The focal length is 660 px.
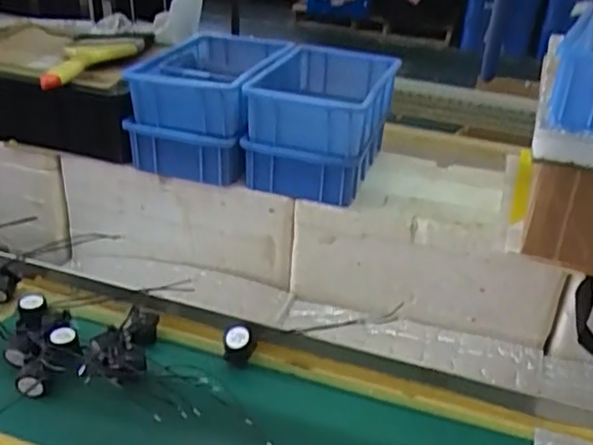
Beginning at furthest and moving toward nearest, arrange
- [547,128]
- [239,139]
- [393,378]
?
[239,139], [393,378], [547,128]

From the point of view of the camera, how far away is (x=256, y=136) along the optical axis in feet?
2.397

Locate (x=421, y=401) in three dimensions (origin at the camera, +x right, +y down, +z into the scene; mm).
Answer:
(110, 157, 577)

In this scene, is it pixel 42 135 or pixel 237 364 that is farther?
pixel 42 135

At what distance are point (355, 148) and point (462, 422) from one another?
11.19 inches

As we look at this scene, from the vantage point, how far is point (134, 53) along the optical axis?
2.923 feet

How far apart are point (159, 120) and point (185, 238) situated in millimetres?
158

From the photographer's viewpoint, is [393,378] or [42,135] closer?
[393,378]

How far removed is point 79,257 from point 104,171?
0.411 ft

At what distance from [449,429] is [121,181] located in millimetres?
477

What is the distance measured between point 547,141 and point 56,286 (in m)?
0.489

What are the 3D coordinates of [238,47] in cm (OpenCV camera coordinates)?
(-7.2, -22.1, 83.9)

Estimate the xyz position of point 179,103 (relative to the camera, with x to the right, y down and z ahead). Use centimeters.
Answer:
(-12.2, -12.5, 70.1)

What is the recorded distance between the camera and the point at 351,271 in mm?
736

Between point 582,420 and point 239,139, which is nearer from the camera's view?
point 582,420

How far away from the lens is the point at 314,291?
0.768 meters

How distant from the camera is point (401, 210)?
2.331 ft

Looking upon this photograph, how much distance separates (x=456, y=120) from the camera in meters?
1.255

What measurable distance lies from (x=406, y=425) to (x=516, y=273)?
0.703ft

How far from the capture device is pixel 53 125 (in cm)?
79.4

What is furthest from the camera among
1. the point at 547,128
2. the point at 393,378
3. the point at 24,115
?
the point at 24,115

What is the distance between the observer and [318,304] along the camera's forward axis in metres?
0.766

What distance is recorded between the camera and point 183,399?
1.778 feet
